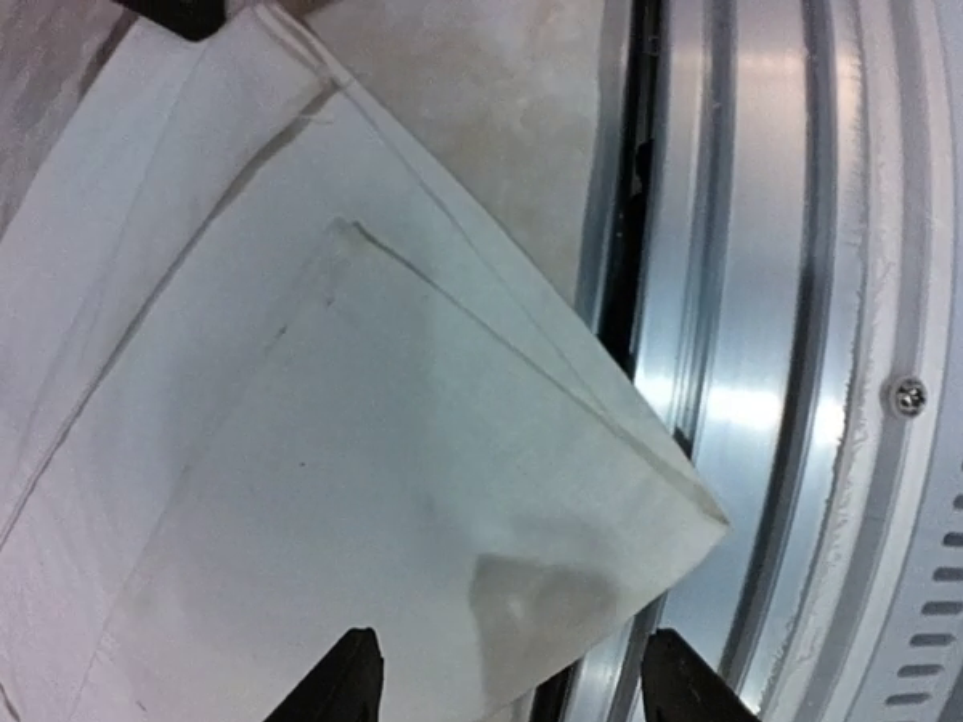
Prompt: If someone accidentally deleted half the image and the screw at (907,392) vanished, which half went, right or left?
Response: right

Prompt: Between the white cloth at (305,409) and the image centre, which has the larger pixel x-coordinate, the object or the centre?
Response: the centre

Prompt: With x growing to the right, is centre_x minus the screw at (907,392)'s x greater than zero?
Response: no

